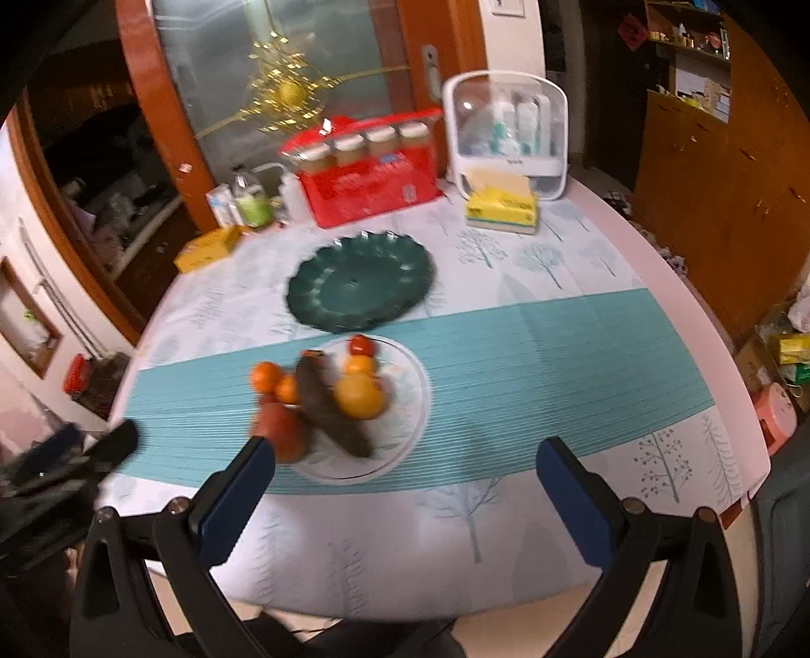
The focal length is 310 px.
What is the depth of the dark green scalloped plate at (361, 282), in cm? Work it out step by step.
Physical size ≈ 23.7 cm
Edges: (286, 303), (430, 261)
Apparent size = √((430 − 286)² + (303 − 261)²) = 150 px
Depth = focal length × physical size / apparent size = 310 × 23.7 / 150 = 49.0 cm
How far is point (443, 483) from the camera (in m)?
0.29
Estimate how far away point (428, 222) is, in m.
0.59
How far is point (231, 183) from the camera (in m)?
0.70
